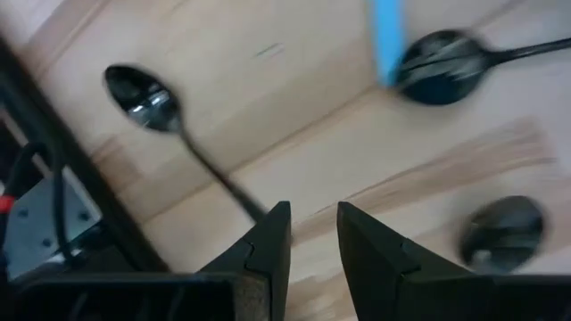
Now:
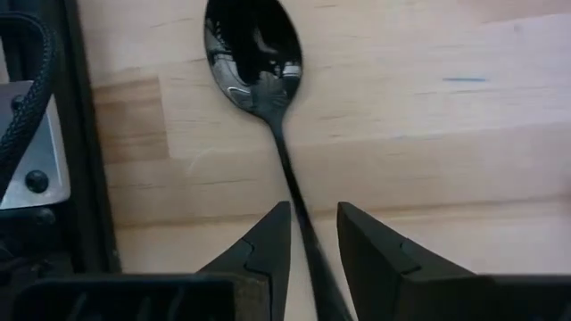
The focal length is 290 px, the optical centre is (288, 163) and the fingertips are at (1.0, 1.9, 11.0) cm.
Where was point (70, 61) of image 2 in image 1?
[64, 147]
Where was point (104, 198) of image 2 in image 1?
[123, 211]
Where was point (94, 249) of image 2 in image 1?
[128, 239]
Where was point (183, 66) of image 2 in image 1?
[122, 122]
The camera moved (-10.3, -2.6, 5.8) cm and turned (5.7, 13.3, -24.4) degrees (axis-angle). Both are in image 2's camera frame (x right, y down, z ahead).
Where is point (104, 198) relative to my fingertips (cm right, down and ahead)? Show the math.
Match in image 1: (123, 211)
Lens distortion: small
With the camera's turn undone = (123, 211) rotated by (-5.7, -13.3, 24.4) degrees = (4, 148)
Shift in x = 4 - 104 = -100 px
Pixels from centre = 4 - 288 = -284 px
Depth = (focal length · move right - pixels from centre · move ahead) / shift = (290 · (-10.3) - (-284) · 5.8) / (-100) = (-2987 - (-1647.2)) / (-100) = -1339.8 / (-100) = 13.4 cm
Right of the camera = (x - centre x) · depth / focal length = (104 - 288) · 13.4 / 290 = -8.5 cm
Down from the camera = (y - centre y) · depth / focal length = (198 - 163) · 13.4 / 290 = 1.6 cm
Offset = (right, down, depth) - fingertips = (-8.5, 1.6, 13.4) - (1.0, 1.9, 11.0) = (-9.5, -0.3, 2.4) cm
Between the fingers? no
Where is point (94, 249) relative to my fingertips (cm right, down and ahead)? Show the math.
Match in image 1: (128, 239)
Lens distortion: small
With the camera's turn undone = (128, 239) rotated by (-5.7, -13.3, 24.4) degrees = (-8, 182)
Shift in x = -8 - 94 = -102 px
Pixels from centre = -8 - 288 = -296 px
Depth = (focal length · move right - pixels from centre · move ahead) / shift = (290 · (-10.3) - (-296) · 5.8) / (-102) = (-2987 - (-1716.8)) / (-102) = -1270.2 / (-102) = 12.5 cm
Right of the camera ≈ -8.5 cm
Down from the camera ≈ 3.8 cm
Offset = (right, down, depth) - fingertips = (-8.5, 3.8, 12.5) - (1.0, 1.9, 11.0) = (-9.5, 1.9, 1.5) cm
Between the fingers? no
